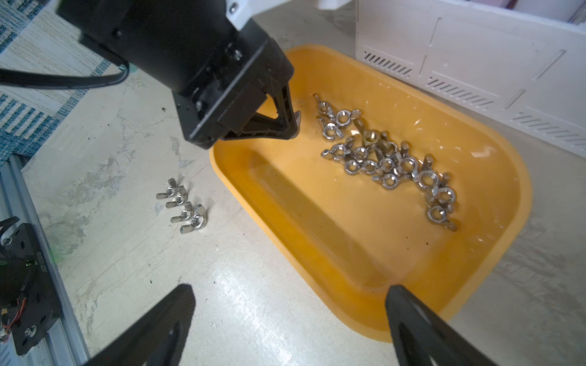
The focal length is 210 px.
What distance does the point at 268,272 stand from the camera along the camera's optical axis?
22.9 cm

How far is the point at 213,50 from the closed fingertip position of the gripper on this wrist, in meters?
0.127

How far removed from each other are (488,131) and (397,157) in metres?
0.074

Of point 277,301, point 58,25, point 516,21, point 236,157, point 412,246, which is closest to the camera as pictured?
point 516,21

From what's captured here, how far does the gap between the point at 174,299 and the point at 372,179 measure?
201mm

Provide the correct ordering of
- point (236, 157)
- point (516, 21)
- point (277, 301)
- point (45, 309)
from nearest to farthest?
point (516, 21) < point (277, 301) < point (236, 157) < point (45, 309)

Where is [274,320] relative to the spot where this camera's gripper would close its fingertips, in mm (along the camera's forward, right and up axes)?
(118, -16, -84)

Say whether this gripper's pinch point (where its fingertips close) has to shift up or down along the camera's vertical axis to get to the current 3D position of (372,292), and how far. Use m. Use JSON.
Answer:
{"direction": "down", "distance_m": 0.047}

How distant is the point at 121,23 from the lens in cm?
9.2

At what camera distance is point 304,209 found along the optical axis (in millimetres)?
236

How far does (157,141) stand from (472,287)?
418 mm

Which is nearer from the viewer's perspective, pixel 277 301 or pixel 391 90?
pixel 391 90

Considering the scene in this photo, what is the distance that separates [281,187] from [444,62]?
20.1 centimetres

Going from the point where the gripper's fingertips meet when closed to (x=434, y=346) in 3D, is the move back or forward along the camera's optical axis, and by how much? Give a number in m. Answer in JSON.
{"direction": "back", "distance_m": 0.029}

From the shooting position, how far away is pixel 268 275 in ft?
0.749

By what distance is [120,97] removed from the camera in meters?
0.420

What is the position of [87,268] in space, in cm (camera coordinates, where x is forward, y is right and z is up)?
(30.7, -30.0, -12.2)

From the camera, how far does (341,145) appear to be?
0.781 ft

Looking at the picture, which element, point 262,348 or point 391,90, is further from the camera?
point 262,348

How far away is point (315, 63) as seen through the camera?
0.748ft

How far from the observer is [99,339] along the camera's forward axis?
0.871 feet

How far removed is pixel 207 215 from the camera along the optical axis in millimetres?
275

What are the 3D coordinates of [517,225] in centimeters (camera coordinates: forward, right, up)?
(12.7, 14.1, -2.6)

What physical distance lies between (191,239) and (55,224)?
0.292 meters

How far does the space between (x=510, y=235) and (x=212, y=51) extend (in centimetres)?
20.4

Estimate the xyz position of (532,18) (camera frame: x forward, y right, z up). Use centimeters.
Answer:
(13.7, 16.2, 10.1)

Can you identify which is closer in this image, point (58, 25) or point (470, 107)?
point (470, 107)
